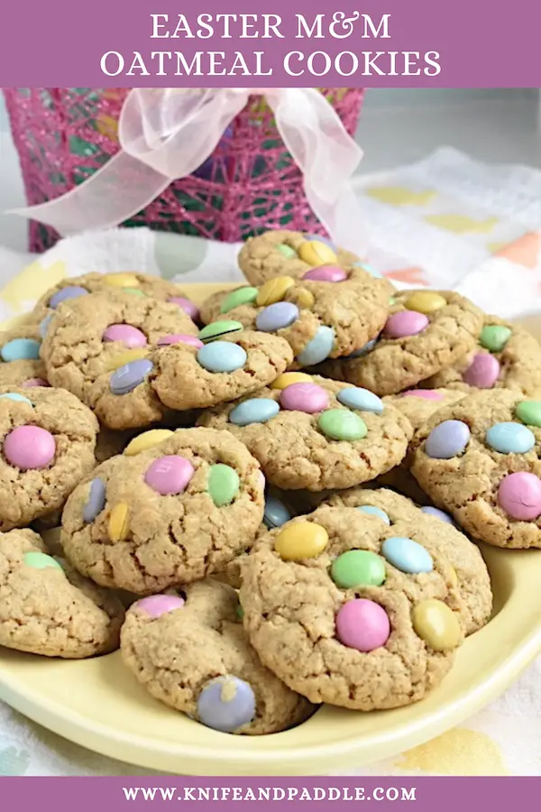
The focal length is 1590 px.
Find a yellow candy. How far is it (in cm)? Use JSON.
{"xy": [301, 541], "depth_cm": 39.8}
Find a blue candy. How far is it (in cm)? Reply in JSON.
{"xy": [226, 704], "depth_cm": 37.4}
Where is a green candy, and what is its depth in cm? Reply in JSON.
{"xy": [358, 569], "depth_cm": 39.1}
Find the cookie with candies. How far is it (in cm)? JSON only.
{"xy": [352, 609], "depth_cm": 38.3}
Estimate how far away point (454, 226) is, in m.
0.728
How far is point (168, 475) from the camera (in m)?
0.410
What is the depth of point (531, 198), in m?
0.744
